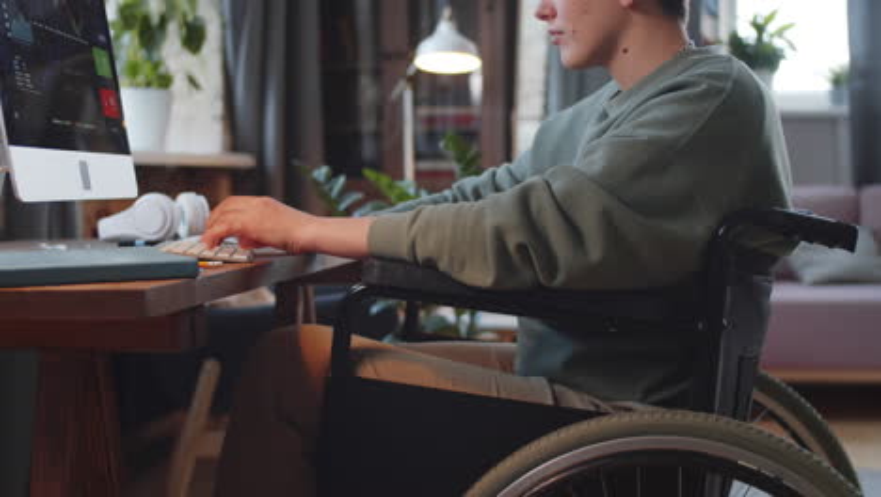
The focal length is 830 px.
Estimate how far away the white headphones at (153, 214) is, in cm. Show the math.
Edges: (99, 219), (207, 217)
Real size ≈ 16.8 cm
Apparent size = √((207 − 99)² + (219 − 217)²) = 108 px
Depth = focal length × real size / apparent size = 830 × 16.8 / 108 = 129.1 cm
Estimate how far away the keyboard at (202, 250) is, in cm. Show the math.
Edges: (158, 247), (251, 250)
Real size ≈ 11.0 cm
Apparent size = √((251 − 158)² + (250 − 247)²) = 93 px
Depth = focal length × real size / apparent size = 830 × 11.0 / 93 = 98.2 cm
